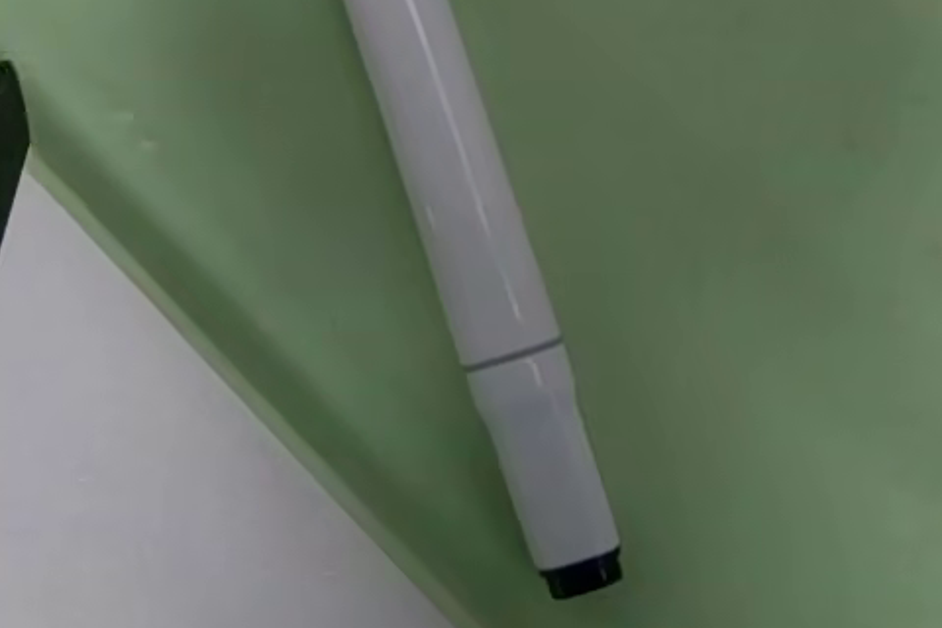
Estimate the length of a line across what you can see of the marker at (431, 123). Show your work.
True span ≈ 1.6 cm
Edges: (388, 138), (485, 106)
Span in pixels = sqrt((485 - 388)^2 + (138 - 106)^2) = 102 px
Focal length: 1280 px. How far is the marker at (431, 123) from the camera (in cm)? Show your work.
Depth = focal length * true span / span in pixels = 1280 * 1.6 / 102 = 20.1 cm
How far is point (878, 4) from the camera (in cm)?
20.2
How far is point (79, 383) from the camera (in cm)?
21.4
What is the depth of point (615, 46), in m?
0.21
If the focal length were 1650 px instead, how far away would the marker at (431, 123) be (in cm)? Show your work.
Depth = focal length * true span / span in pixels = 1650 * 1.6 / 102 = 25.9 cm
